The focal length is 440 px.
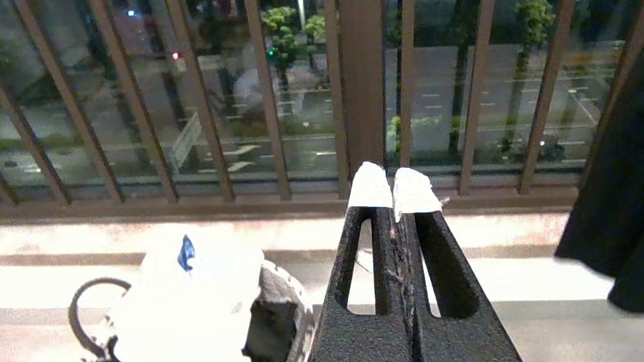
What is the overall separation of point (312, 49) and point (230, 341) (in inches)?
19.09

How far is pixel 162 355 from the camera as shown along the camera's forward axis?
0.61m

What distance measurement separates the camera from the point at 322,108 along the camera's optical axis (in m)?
0.85

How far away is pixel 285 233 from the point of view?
94.2 cm

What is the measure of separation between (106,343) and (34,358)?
51.1 cm

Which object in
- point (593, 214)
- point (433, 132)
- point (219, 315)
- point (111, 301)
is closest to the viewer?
point (593, 214)

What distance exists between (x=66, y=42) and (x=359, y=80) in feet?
1.66

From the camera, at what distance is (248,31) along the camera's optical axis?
0.77 meters

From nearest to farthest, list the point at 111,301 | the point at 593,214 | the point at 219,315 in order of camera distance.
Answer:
1. the point at 593,214
2. the point at 219,315
3. the point at 111,301

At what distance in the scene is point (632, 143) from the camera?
0.37 m

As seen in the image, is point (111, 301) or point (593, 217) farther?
point (111, 301)

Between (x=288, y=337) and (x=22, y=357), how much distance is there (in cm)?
81.4

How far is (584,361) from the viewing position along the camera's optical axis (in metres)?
0.90

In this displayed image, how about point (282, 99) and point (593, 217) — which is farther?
point (282, 99)

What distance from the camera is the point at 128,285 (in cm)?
78.8

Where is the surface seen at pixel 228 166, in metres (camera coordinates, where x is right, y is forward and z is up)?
(-0.190, 0.946, 0.029)

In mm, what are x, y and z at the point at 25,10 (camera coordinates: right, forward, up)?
(-475, 764, 274)

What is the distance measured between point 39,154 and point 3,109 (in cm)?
10.0

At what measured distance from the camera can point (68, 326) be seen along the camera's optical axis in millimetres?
1158

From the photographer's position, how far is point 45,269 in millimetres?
1069

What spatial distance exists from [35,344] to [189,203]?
1.843 feet

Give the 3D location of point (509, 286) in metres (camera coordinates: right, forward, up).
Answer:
(0.419, 0.957, -0.235)

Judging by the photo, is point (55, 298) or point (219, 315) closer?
point (219, 315)
